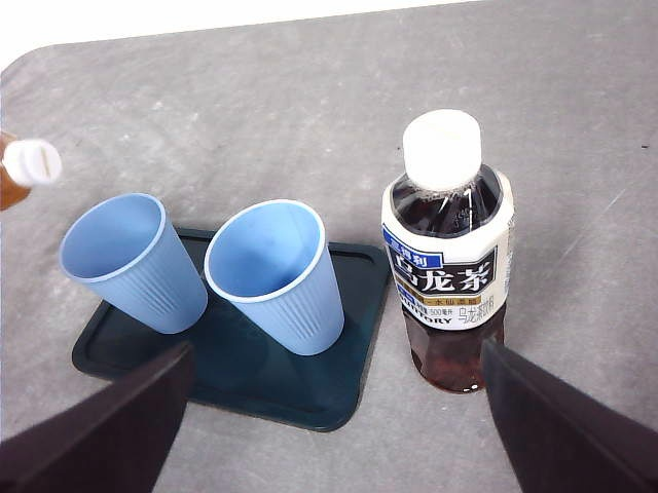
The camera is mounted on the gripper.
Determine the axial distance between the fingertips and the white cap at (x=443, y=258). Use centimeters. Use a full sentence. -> For the fingertips to be even with the white cap at (x=443, y=258), the arm must advance 8.1 cm.
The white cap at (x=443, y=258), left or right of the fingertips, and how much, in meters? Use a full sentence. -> Lining my fingers up with the white cap at (x=443, y=258) takes a sideways move of 0.045 m right.
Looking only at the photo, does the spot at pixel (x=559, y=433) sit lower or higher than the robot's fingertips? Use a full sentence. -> The spot at pixel (x=559, y=433) is lower in the photo.
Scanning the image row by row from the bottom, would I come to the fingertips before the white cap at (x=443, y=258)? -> Yes.
